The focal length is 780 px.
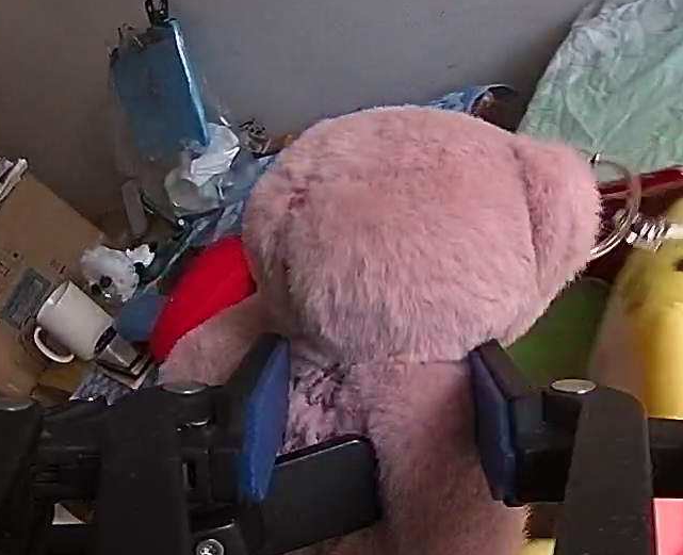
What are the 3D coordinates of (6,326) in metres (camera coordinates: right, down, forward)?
(-0.599, 0.103, 1.340)

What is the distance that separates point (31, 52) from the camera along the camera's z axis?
4.864ft

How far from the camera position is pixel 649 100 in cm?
57.1

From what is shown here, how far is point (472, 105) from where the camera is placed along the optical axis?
800mm

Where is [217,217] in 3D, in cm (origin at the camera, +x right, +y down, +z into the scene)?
(-18.2, -8.6, 116.2)

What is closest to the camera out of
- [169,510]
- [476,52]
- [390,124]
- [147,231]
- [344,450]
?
[169,510]

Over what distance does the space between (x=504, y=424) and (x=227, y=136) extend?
3.615ft

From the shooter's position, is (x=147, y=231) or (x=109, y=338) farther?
(x=147, y=231)

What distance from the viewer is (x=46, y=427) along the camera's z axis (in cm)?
9.4

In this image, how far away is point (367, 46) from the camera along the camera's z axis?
98.5 centimetres

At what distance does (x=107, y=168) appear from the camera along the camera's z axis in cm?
170.8

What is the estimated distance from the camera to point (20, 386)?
4.446ft

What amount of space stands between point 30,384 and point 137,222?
41.6 cm

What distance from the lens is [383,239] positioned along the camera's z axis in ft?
0.482

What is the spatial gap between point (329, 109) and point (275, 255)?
1.001 meters

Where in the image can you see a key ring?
[620, 203]

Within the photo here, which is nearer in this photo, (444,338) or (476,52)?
(444,338)

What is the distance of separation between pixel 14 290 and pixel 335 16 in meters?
0.783
